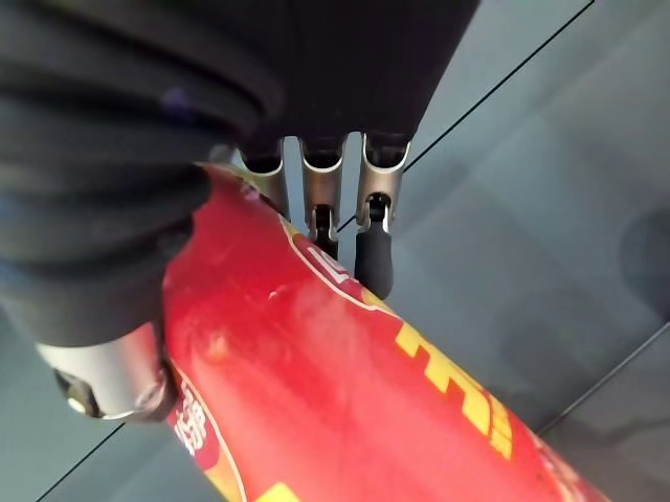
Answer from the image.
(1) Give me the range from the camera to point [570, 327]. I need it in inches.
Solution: I'd say 9.4 inches.
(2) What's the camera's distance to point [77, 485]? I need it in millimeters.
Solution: It's roughly 294 millimeters from the lens.
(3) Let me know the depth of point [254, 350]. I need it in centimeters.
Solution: It's 7.3 centimeters away.
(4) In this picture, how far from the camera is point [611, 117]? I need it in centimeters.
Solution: That's 24.4 centimeters.
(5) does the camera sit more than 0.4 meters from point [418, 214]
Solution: no
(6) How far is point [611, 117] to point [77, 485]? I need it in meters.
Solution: Looks like 0.533 meters.
